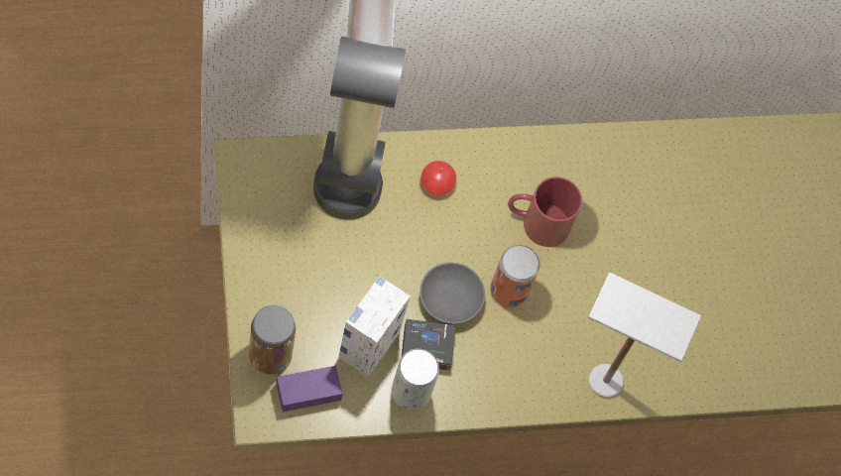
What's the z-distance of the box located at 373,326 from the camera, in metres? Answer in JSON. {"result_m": 2.98}
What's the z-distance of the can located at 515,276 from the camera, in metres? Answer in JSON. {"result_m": 3.09}
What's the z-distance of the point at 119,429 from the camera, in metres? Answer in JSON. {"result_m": 3.81}
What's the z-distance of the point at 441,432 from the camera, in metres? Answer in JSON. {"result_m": 3.11}
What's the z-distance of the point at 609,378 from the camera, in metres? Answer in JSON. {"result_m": 3.13}
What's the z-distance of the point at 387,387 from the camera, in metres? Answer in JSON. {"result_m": 3.12}
